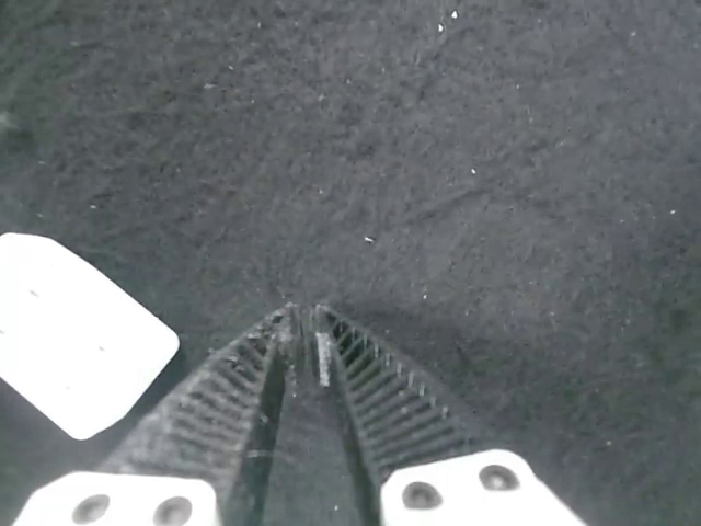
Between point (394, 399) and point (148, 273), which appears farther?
point (148, 273)

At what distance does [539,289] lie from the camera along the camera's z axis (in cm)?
14.0

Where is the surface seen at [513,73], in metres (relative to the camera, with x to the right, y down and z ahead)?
(0.048, -0.051, 0.141)

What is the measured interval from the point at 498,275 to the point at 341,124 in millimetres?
62

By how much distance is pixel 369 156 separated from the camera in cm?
14.0

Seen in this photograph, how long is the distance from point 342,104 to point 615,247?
87 millimetres

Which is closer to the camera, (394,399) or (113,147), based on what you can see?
(394,399)

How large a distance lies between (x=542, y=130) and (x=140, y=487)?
129 mm

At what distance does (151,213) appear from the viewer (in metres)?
0.14

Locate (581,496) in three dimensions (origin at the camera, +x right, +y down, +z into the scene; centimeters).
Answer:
(6.6, 6.8, 14.0)

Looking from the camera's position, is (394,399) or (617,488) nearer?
(394,399)

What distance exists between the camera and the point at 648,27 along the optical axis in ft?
0.46

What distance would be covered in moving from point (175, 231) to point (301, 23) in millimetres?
68

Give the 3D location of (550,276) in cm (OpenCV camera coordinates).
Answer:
(5.8, 0.6, 14.1)

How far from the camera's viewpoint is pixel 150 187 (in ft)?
0.46

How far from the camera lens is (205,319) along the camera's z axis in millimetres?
141

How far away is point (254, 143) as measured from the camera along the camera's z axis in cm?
14.0

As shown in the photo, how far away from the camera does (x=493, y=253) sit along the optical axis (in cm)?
14.0

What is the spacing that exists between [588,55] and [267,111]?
0.301 feet

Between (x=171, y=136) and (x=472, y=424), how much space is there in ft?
0.36

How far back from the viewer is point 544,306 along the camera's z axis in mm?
140
